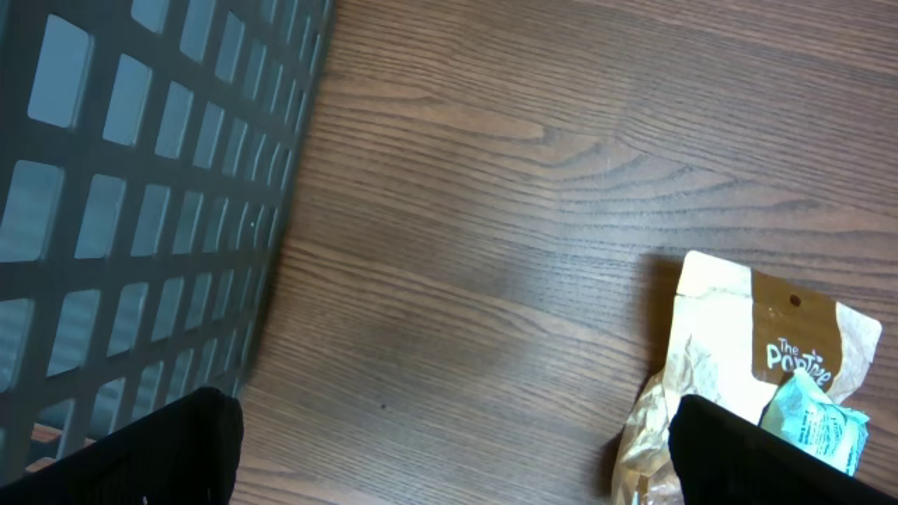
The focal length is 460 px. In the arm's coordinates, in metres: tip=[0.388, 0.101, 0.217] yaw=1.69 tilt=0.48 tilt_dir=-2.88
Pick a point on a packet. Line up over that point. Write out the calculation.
Packet: pixel (821, 427)
Spot straight below the gripper: (470, 308)
Error right in the image ≈ 0.185 m
Error up in the image ≈ -0.052 m
Image right, in the arm's axes = (cos(yaw), sin(yaw)) = (cos(1.69), sin(1.69)) = (-0.119, 0.993)
Image up, in the arm's axes = (-sin(yaw), cos(yaw)) = (-0.993, -0.119)
Move = error right * image right + error up * image up = 0.185 * (-0.119, 0.993) + (-0.052) * (-0.993, -0.119) = (0.030, 0.190) m
New position = tip + move = (0.388, 0.101) + (0.030, 0.190) = (0.418, 0.291) m
Distance to move = sqrt(0.030^2 + 0.190^2) = 0.192 m
Lined up already (within 0.02 m)? 0.192 >= 0.02, so no
